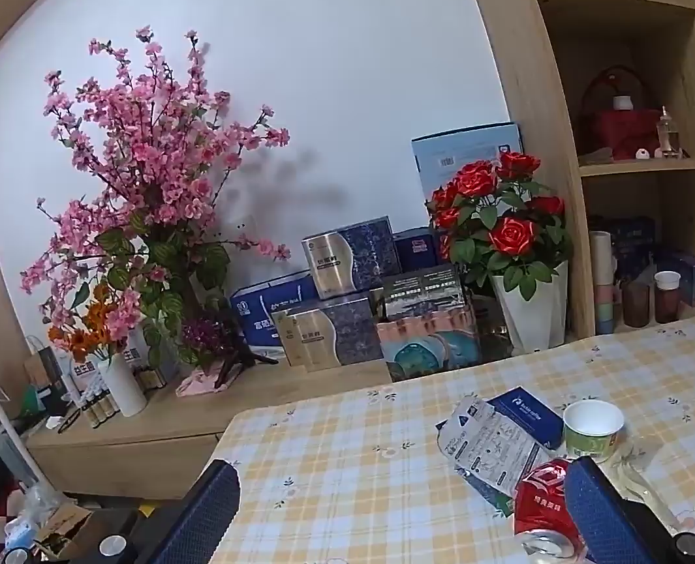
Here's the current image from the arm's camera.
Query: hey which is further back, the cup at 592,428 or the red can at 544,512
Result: cup
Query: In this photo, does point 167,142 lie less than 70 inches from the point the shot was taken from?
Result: Yes
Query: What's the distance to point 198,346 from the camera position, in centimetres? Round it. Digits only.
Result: 111
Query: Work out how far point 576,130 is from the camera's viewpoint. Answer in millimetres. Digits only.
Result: 872
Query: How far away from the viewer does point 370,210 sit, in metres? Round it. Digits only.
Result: 1.09
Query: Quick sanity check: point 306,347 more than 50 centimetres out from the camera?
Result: Yes
